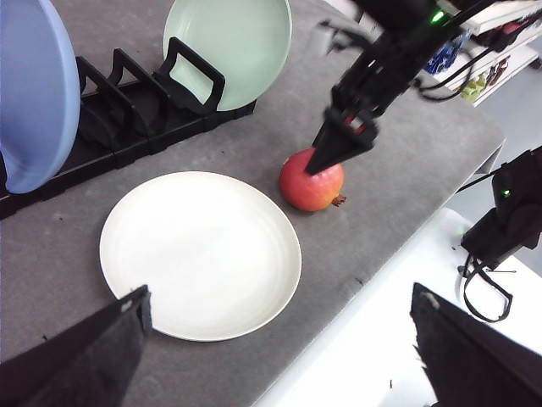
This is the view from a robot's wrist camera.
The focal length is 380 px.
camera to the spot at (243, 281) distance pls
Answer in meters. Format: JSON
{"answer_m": 0.408}
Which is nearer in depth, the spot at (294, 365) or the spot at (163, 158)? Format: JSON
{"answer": "spot at (294, 365)"}
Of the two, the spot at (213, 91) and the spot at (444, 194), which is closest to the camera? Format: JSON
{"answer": "spot at (213, 91)"}
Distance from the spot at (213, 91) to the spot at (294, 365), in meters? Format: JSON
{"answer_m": 0.362}
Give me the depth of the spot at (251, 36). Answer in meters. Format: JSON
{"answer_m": 0.552}
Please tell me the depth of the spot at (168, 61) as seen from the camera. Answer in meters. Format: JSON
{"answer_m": 0.558}
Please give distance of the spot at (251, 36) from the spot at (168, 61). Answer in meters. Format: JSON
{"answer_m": 0.125}
